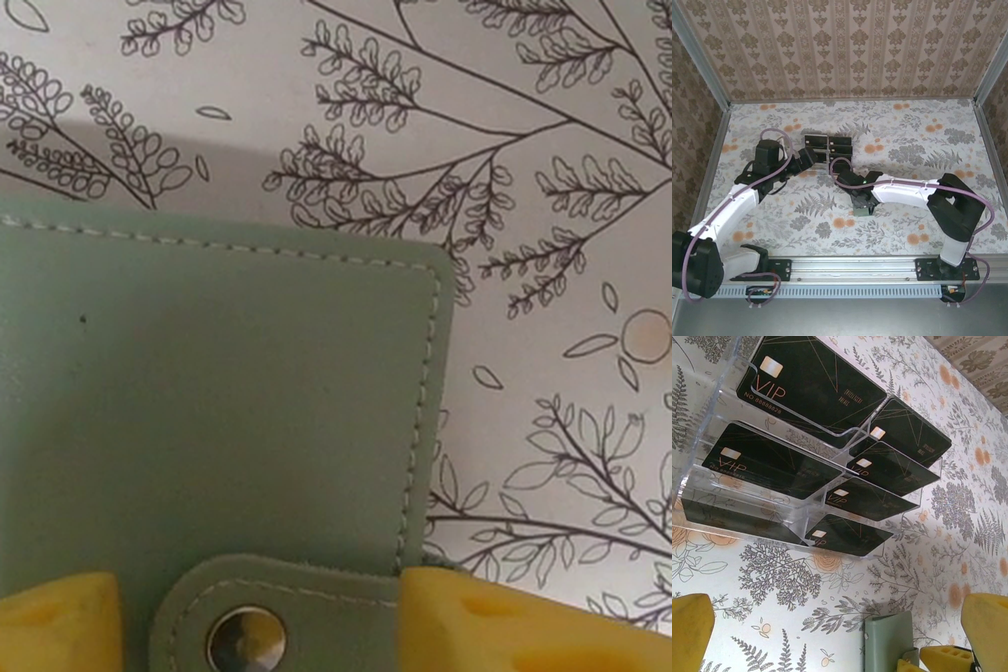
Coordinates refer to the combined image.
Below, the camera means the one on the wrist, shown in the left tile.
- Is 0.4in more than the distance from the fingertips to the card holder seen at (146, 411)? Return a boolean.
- false
